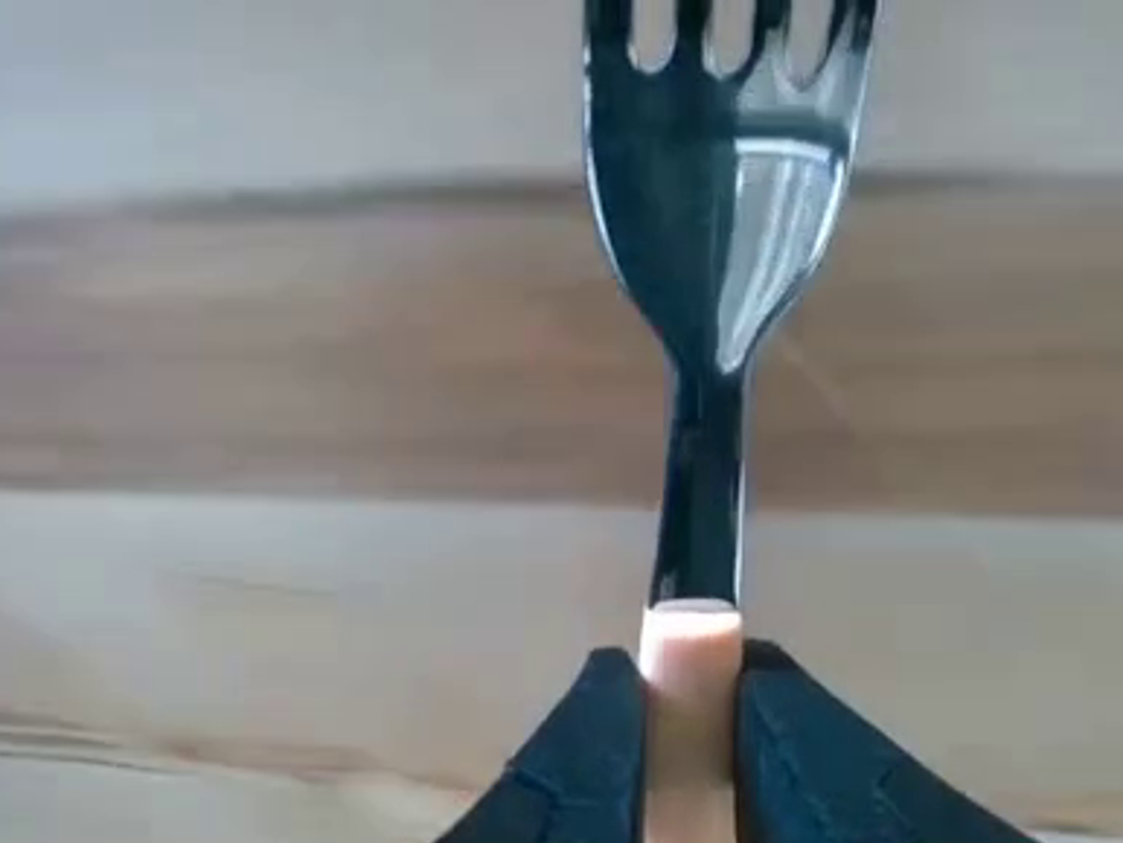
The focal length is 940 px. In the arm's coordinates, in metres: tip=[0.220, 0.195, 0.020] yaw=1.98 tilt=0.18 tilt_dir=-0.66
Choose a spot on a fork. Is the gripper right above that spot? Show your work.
Fork: pixel (717, 143)
Where the gripper would land: (696, 562)
Error right in the image ≈ 0.001 m
Error up in the image ≈ 0.057 m
Image right, in the arm's axes = (cos(yaw), sin(yaw)) = (cos(1.98), sin(1.98)) = (-0.398, 0.917)
Image up, in the arm's axes = (-sin(yaw), cos(yaw)) = (-0.917, -0.398)
Move = error right × image right + error up × image up = 0.001 × (-0.398, 0.917) + 0.057 × (-0.917, -0.398) = (-0.053, -0.022) m
Target = tip + move = (0.220, 0.195) + (-0.053, -0.022) = (0.167, 0.173) m
Length of the move = √((-0.053)² + (-0.022)²) = 0.057 m
Lined up (within 0.02 m)? 0.057 ≥ 0.02, so no
